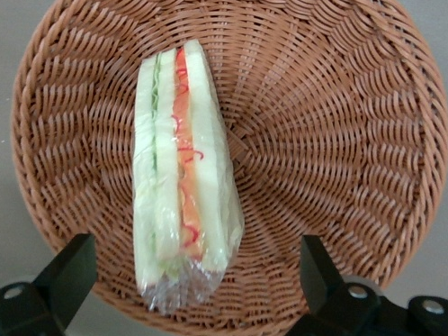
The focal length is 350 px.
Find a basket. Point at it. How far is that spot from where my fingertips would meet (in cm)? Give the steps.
Where the fingertips would meet: pixel (200, 240), depth: about 16.3 cm
Basket: pixel (327, 76), depth: about 25.4 cm
Forward = object depth - fingertip depth = 25.4 - 16.3 = 9.1 cm
Right of the fingertips: about 8.5 cm
Down from the fingertips: about -9.0 cm
Total distance = sqrt(forward^2 + right^2 + down^2) = sqrt(9.1^2 + 8.5^2 + (-9.0)^2) = 15.4 cm
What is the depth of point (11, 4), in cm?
27.7
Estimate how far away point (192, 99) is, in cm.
21.3
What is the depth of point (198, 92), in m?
0.216
